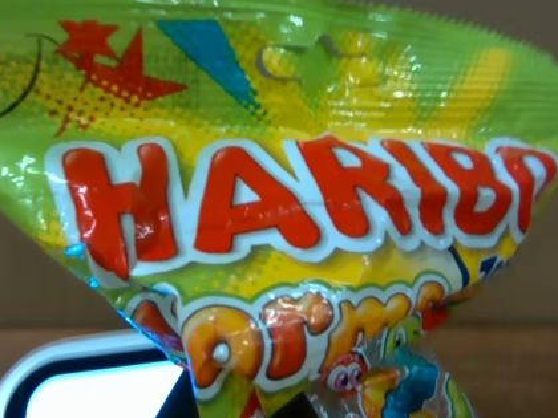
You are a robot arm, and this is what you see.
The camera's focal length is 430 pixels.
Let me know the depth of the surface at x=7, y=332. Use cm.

The surface at x=7, y=332 sits about 25.2 centimeters away.

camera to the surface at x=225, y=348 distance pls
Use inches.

Approximately 2.6 inches.

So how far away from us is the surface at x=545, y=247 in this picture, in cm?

About 26.6 centimeters from the camera.

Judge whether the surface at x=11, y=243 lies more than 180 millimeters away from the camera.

Yes.

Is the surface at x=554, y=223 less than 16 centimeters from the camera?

No.

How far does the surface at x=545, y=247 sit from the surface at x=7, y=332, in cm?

Estimated: 32.9 centimeters.

